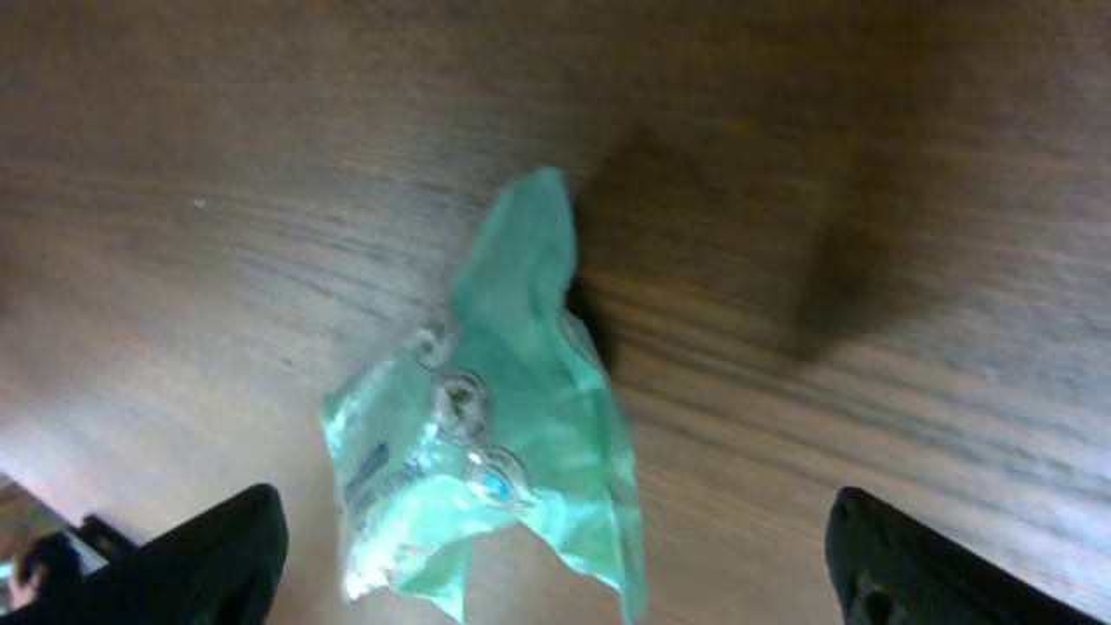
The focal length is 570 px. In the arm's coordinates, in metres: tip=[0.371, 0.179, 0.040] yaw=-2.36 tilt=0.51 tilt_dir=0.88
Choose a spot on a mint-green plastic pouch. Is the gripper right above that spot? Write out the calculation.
Mint-green plastic pouch: pixel (476, 431)
Spot straight below the gripper: (577, 478)
Offset right in the image ≈ -0.016 m
Offset up in the image ≈ 0.009 m
Image right, in the arm's axes = (cos(yaw), sin(yaw)) = (cos(-2.36), sin(-2.36)) = (-0.710, -0.704)
Image up, in the arm's axes = (-sin(yaw), cos(yaw)) = (0.704, -0.710)
Move = offset right · image right + offset up · image up = -0.016 · (-0.710, -0.704) + 0.009 · (0.704, -0.710) = (0.018, 0.005) m
New position = tip + move = (0.371, 0.179) + (0.018, 0.005) = (0.389, 0.184) m
Distance to move = √(0.018² + 0.005²) = 0.019 m
Lined up (within 0.02 m)? 0.019 < 0.02, so yes
